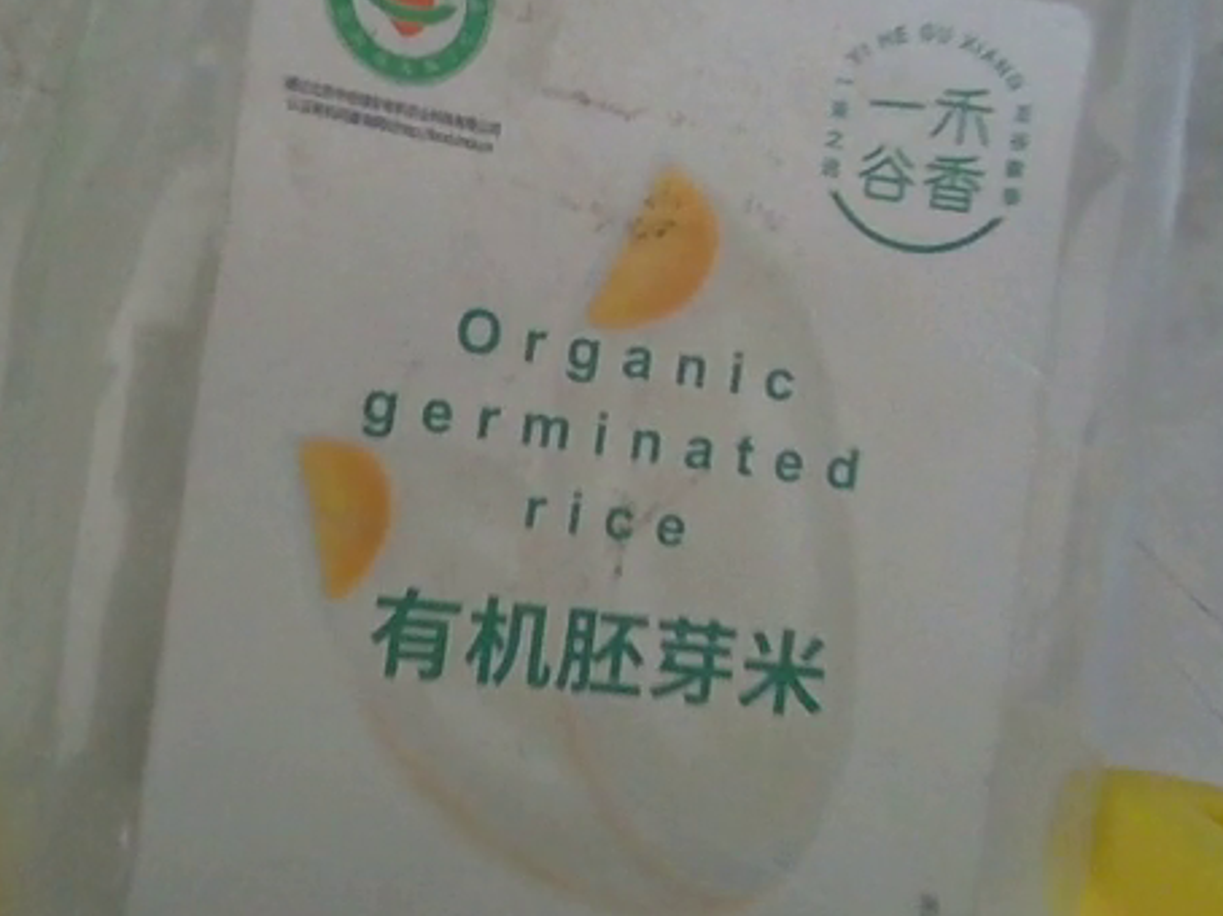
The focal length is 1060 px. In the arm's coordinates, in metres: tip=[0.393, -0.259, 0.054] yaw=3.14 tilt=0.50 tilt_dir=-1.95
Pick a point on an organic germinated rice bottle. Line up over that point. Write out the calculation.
Organic germinated rice bottle: at (580, 507)
Spot straight below the gripper: (518, 829)
Offset right in the picture ≈ 0.000 m
Offset up in the picture ≈ 0.030 m
Picture right, in the arm's axes = (cos(yaw), sin(yaw)) = (cos(3.14), sin(3.14)) = (-1.000, 0.002)
Picture up, in the arm's axes = (-sin(yaw), cos(yaw)) = (-0.002, -1.000)
Move = offset right · picture right + offset up · picture up = 0.000 · (-1.000, 0.002) + 0.030 · (-0.002, -1.000) = (0.000, -0.030) m
Goal = tip + move = (0.393, -0.259) + (0.000, -0.030) = (0.393, -0.289) m
Distance to move = √(0.000² + (-0.030)²) = 0.030 m
Already lined up (within 0.02 m)? 0.030 ≥ 0.02, so no
